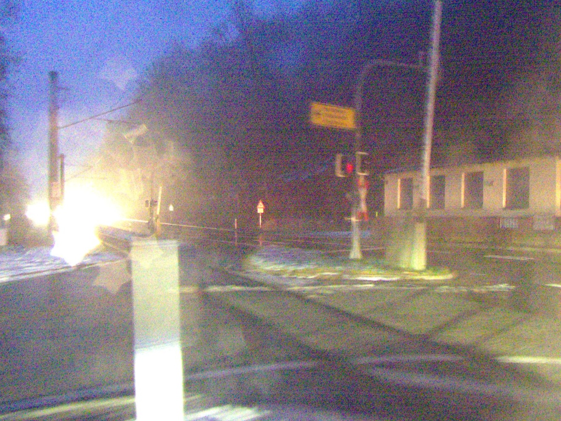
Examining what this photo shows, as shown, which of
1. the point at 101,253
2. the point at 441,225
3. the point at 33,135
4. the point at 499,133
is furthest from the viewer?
the point at 499,133

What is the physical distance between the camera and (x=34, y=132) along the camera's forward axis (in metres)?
16.9

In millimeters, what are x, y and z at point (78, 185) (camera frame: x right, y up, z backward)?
(-8895, 1072, -17978)

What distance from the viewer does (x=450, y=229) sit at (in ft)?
70.5

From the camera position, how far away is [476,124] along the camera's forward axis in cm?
3411

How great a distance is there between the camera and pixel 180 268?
425 inches

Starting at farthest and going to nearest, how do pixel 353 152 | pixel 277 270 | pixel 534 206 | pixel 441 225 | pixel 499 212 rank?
pixel 441 225, pixel 499 212, pixel 534 206, pixel 353 152, pixel 277 270

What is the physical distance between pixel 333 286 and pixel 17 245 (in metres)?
13.4

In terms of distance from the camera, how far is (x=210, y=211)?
58.4m

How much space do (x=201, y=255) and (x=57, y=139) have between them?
8.52 metres

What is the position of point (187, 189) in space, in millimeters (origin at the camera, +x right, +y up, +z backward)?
(-16234, 3473, -71980)

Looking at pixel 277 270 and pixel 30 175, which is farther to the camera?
pixel 30 175

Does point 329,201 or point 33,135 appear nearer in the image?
point 33,135

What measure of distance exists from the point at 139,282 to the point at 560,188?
19182mm

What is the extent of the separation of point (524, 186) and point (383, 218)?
7940mm

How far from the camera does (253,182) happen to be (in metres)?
46.3

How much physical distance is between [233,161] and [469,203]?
34.2 m

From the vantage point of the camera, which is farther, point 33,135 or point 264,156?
point 264,156

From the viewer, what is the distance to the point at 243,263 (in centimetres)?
1206

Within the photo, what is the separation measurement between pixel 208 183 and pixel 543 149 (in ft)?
148

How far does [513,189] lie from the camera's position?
20279 millimetres

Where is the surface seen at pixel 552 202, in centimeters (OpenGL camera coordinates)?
(1191, 35, -1864)

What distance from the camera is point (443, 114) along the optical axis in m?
10.3
